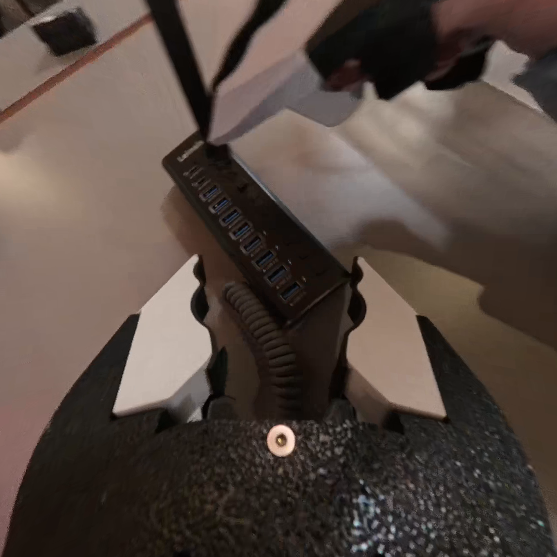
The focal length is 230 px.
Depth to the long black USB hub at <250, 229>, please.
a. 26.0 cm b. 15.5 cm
b
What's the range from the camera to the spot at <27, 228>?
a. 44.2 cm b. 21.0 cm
b
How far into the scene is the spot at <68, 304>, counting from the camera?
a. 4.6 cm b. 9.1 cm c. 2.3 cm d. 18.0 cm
d
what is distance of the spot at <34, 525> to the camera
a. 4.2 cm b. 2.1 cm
a
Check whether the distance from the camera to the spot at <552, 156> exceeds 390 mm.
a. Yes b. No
b
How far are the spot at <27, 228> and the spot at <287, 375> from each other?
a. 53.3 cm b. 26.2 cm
b
